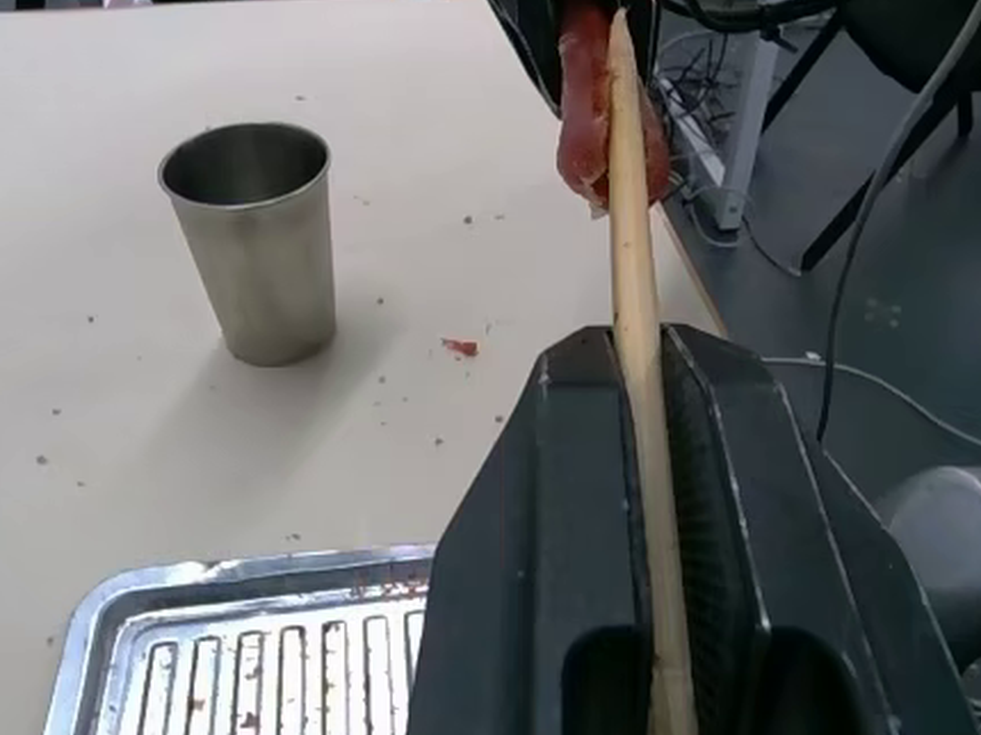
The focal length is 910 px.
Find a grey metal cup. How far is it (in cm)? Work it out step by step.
Location: (245, 186)
Opposite edges: (228, 125), (319, 349)
Size in the image = √((319 − 228)² + (349 − 125)²) = 242 px
Physical size ≈ 9.7 cm
Distance from the camera = focal length × physical size ÷ size in the image = 910 × 9.7 ÷ 242 = 36.5 cm
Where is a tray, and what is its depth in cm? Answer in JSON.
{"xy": [231, 704], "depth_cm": 24.9}
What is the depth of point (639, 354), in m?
0.091
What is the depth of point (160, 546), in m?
0.295
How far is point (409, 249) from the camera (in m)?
0.429
